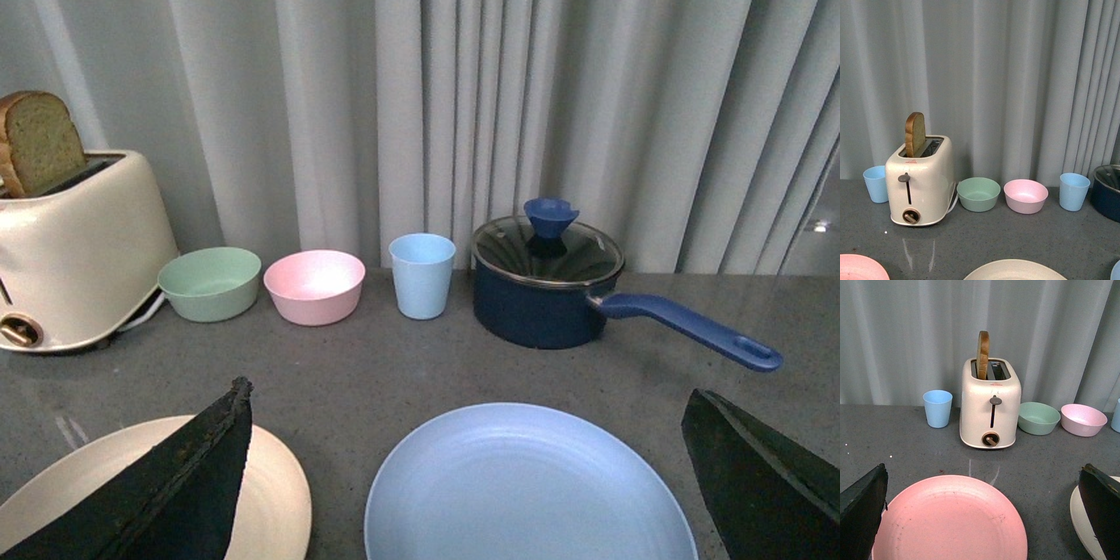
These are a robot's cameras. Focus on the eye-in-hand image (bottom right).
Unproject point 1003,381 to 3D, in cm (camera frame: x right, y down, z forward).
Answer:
(5.0, -8.2, 51.0)

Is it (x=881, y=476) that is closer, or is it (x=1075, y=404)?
(x=881, y=476)

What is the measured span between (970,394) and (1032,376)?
28.9 centimetres

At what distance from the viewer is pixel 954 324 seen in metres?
0.641

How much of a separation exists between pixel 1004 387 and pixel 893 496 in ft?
1.014

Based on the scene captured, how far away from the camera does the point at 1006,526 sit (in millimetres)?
387

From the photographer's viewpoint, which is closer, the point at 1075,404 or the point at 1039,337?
the point at 1039,337

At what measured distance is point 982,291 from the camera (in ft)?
1.870

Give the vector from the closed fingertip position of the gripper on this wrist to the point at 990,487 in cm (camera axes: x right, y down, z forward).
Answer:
(1.8, 10.3, 33.4)

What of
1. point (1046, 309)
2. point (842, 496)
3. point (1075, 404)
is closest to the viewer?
point (842, 496)

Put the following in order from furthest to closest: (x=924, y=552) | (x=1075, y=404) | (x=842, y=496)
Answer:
(x=1075, y=404), (x=924, y=552), (x=842, y=496)

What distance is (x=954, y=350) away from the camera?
683mm

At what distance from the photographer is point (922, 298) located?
0.555 m

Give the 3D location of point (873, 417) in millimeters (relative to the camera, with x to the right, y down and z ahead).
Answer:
(-310, -6, 658)

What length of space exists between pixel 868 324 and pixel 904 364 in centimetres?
14.3

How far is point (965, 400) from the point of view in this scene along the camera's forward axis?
513 mm

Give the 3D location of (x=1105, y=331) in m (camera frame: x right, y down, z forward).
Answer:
(0.339, -0.241, 0.658)

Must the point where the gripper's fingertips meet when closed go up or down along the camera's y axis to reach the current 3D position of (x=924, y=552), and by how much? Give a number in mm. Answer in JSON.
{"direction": "down", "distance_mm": 178}

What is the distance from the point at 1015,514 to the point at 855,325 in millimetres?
599

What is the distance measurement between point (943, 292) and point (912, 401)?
1.093 ft

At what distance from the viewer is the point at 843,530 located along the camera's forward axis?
64 millimetres

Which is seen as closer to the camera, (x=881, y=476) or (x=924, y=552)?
(x=881, y=476)

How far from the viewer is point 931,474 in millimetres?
488

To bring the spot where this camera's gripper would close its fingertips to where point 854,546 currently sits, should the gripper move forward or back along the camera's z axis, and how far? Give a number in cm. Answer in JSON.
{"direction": "back", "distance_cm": 3.1}

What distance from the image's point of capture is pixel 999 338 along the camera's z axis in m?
0.671

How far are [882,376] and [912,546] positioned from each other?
49.2 cm

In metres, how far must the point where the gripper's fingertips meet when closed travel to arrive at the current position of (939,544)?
0.314
